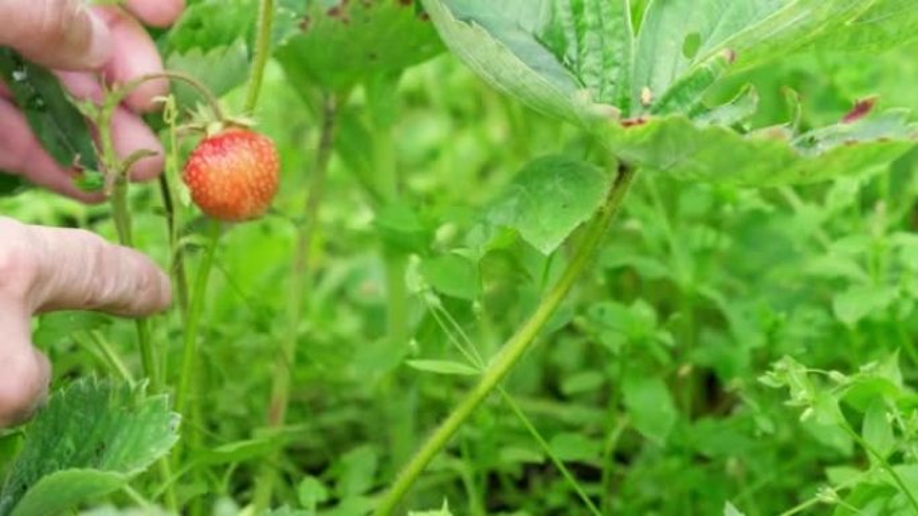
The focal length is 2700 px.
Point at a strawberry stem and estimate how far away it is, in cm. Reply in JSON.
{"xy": [295, 296], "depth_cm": 79.1}
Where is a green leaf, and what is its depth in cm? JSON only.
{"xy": [548, 201], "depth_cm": 62.9}
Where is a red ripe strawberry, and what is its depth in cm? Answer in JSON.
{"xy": [232, 174], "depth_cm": 65.8}
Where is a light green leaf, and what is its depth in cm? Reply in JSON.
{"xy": [761, 149], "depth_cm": 57.8}
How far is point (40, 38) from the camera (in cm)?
64.8
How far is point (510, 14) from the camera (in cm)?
64.0
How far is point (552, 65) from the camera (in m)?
0.635
